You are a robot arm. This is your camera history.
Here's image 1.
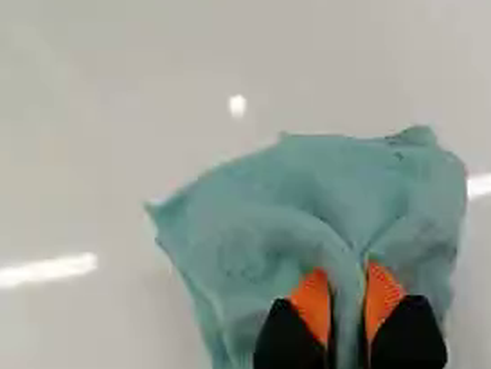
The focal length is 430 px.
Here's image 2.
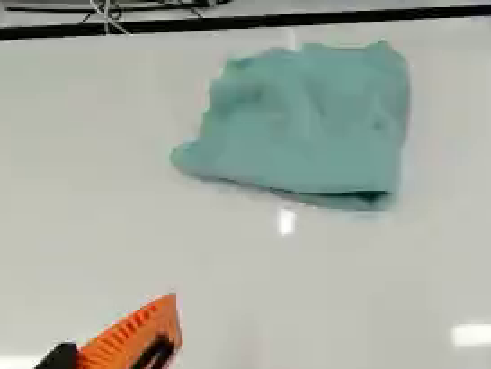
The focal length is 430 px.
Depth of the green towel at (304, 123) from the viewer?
401 millimetres.
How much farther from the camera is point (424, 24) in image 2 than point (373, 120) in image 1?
256 millimetres.
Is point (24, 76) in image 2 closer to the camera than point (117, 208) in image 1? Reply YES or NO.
NO.
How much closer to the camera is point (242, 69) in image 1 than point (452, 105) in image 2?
57 millimetres.
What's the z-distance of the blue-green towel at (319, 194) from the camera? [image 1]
170 millimetres.
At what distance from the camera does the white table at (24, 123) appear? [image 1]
381 millimetres.
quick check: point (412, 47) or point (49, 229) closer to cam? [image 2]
Point (49, 229).
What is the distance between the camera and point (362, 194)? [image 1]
168 millimetres.
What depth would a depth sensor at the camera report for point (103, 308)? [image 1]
290 millimetres.
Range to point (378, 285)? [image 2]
283 millimetres.
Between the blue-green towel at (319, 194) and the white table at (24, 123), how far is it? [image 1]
292 millimetres.
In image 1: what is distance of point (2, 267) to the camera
319 millimetres.
